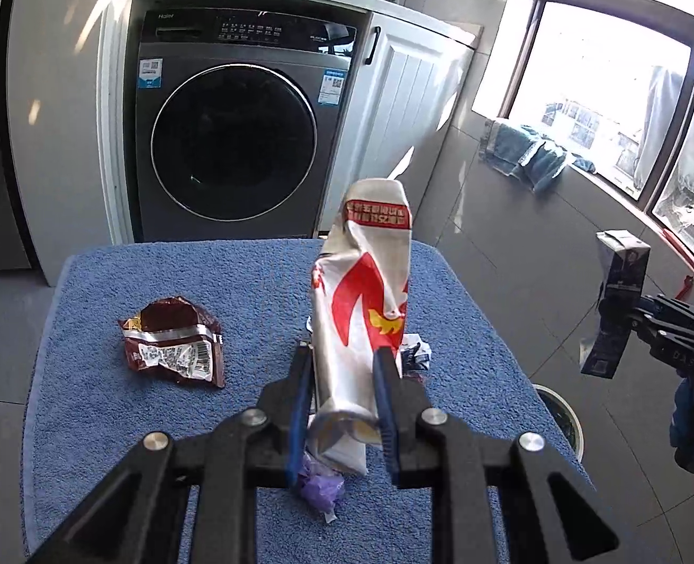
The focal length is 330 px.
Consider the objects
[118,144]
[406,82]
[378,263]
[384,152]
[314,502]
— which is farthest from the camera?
[384,152]

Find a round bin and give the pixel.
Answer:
[561, 417]

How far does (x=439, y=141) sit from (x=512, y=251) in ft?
1.616

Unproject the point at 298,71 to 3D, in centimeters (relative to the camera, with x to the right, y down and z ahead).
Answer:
(-12.7, -55.4, 72.5)

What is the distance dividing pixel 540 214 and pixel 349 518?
82.8 cm

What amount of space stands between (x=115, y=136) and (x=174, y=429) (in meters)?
0.835

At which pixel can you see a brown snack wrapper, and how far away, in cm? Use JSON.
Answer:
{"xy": [172, 340], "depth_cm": 29.1}

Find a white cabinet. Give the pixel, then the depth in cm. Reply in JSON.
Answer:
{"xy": [413, 94], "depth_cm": 90.5}

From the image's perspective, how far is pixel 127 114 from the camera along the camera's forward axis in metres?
0.649

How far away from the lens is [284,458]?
68mm

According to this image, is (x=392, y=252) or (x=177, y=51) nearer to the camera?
(x=392, y=252)

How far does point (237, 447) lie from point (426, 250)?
0.514 m

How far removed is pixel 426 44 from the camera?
78.9 centimetres

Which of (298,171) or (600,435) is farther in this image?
(298,171)

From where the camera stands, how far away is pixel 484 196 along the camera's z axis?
3.073ft

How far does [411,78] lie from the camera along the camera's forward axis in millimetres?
863

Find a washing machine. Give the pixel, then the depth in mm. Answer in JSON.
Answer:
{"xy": [238, 125], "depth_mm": 766}

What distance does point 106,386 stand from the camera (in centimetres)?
23.9

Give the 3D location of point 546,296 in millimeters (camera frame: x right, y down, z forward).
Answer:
(531, 42, 753)

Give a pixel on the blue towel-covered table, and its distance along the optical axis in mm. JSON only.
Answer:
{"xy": [190, 284], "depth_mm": 363}

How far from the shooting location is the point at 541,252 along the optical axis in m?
0.760

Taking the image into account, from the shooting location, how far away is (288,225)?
3.466ft
